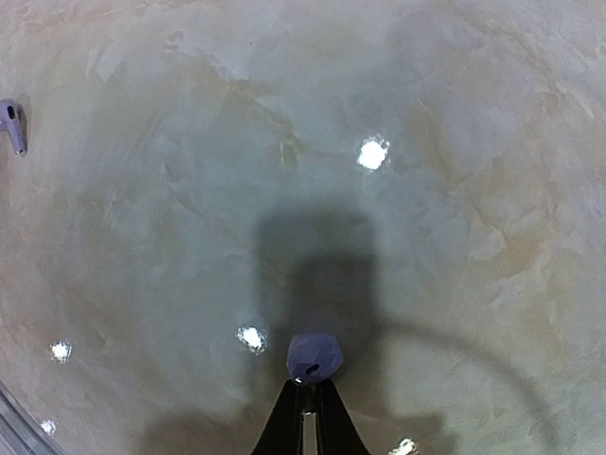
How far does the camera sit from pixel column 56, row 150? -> Somewhere near 10.8 centimeters.
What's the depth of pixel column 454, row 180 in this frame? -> It's roughly 9.0 centimeters from the lens.
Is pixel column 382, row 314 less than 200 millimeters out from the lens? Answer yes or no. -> yes
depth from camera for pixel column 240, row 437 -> Roughly 10.3 centimeters.
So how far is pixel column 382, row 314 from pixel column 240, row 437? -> I get 7.2 centimeters.
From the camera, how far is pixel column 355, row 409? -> About 9.7 centimeters.
